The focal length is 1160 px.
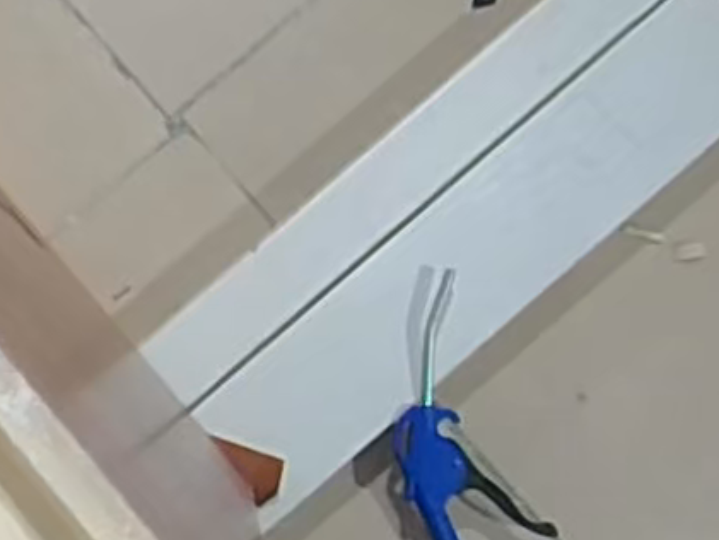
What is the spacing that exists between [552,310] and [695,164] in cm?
16.8

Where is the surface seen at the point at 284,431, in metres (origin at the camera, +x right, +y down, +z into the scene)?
(-0.055, 0.119, 0.853)

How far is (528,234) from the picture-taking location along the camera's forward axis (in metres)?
0.893

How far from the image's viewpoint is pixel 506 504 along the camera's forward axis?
873 mm

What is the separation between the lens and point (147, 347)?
86.9 cm

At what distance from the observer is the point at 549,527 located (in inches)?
34.50

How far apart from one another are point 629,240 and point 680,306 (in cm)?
6.8

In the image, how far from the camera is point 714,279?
97.3cm

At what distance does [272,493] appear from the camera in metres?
0.834

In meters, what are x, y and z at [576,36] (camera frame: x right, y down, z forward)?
(0.159, -0.175, 0.959)

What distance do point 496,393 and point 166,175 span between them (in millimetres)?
307

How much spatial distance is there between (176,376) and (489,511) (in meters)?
0.251

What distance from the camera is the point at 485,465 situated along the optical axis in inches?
35.00

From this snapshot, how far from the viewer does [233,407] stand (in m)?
0.856

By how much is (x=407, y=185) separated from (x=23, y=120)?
1.021ft

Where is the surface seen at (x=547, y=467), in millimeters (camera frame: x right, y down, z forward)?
(140, 153, 921)

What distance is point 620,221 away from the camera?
933 mm

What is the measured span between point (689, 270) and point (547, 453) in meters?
0.182
